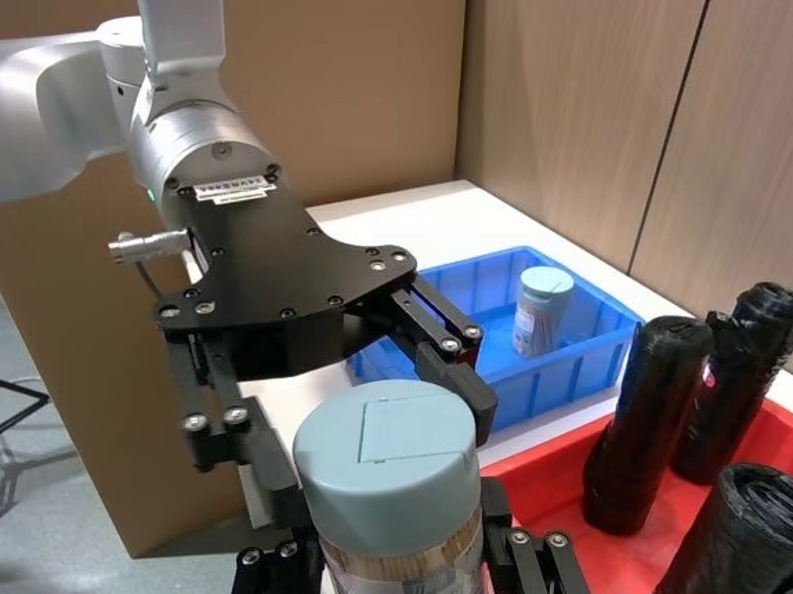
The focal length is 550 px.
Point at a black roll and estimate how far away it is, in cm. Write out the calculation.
Pixel: (629, 459)
Opposite edges: (616, 412), (677, 435)
Span in the image = sqrt((677 - 616)**2 + (435 - 412)**2) = 65 px
True span ~ 3.8 cm
Depth = focal length * true span / span in the image = 550 * 3.8 / 65 = 32.2 cm
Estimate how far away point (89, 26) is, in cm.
60.2
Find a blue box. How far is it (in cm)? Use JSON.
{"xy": [481, 286], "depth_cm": 59.0}
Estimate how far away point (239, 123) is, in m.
0.244
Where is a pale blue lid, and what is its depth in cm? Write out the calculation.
Pixel: (383, 455)
Opposite edges: (300, 478), (477, 458)
Span in the image = sqrt((477 - 300)**2 + (478 - 458)**2) = 178 px
True span ~ 4.0 cm
Depth = focal length * true span / span in the image = 550 * 4.0 / 178 = 12.4 cm
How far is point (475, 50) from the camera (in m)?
0.825
